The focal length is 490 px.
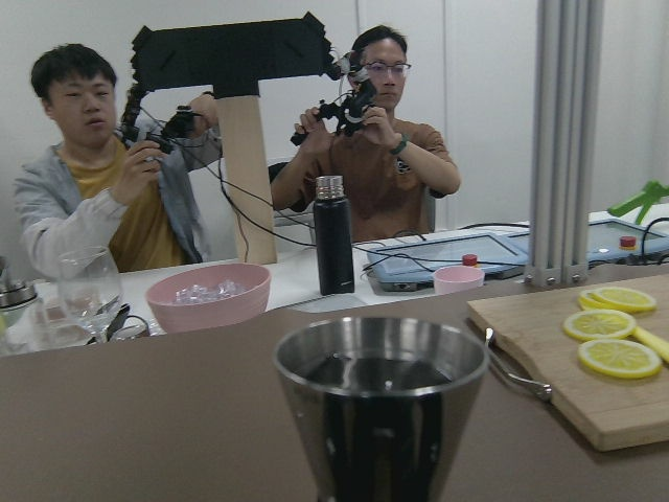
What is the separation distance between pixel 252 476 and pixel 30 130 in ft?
7.865

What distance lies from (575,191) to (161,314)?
0.569m

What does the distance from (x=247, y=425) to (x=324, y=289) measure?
53.7cm

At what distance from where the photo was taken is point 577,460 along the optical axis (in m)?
0.317

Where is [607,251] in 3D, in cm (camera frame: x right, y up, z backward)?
(51.9, 0.4, -92.4)

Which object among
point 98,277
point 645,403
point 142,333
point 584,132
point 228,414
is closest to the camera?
point 645,403

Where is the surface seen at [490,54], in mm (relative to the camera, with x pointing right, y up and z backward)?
(774, 988, -2415)

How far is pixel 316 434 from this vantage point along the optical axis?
0.188m

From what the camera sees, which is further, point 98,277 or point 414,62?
point 414,62

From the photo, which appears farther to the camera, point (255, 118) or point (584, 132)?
point (255, 118)

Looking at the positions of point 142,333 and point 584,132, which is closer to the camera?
point 584,132

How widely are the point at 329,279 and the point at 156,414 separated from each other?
20.54 inches

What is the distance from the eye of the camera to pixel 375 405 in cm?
16.7

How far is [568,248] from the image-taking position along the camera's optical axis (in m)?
0.582

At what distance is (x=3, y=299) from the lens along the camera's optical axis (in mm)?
593

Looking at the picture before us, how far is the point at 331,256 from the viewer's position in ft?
2.942

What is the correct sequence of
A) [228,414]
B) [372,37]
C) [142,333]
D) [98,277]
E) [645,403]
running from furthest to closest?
[372,37] > [142,333] > [98,277] > [228,414] > [645,403]

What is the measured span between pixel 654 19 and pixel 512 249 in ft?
6.193

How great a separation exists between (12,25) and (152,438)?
2.402 m

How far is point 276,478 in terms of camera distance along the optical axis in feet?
1.080

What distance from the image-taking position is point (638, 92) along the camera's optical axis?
225.3 cm

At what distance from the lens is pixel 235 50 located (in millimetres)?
1054

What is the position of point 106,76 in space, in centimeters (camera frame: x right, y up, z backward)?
(-55.8, 43.1, -118.2)
